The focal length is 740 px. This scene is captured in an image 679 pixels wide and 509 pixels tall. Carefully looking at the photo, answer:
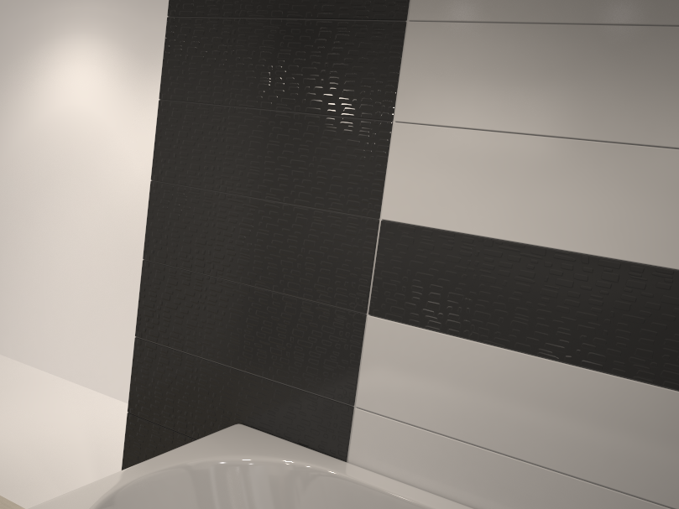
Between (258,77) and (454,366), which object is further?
(258,77)

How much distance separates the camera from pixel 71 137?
443cm

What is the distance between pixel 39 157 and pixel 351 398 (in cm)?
321

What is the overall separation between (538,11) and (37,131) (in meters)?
3.61

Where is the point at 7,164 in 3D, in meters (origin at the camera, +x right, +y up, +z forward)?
(-2.15, 0.58, 4.73)

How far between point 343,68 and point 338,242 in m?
0.51

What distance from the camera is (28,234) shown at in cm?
467

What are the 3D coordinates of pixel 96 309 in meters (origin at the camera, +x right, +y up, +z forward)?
(-1.45, -0.33, 4.40)

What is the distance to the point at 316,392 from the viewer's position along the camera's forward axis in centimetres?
227

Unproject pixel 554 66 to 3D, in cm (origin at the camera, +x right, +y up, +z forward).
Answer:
(54, 47, 188)

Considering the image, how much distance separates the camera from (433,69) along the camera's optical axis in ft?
6.67

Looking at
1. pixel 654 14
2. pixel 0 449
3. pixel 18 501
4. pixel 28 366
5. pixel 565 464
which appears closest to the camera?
pixel 654 14

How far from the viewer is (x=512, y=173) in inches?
76.6

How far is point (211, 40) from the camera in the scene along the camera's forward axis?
2398 mm

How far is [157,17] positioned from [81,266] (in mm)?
1540

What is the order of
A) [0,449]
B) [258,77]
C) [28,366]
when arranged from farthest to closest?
[28,366] → [0,449] → [258,77]

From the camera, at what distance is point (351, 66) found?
2.16 m

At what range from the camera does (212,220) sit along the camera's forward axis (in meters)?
2.43

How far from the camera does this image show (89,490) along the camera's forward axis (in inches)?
72.2

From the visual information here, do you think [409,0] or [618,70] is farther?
[409,0]

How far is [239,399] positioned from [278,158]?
2.60ft

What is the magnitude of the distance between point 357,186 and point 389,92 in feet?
0.93
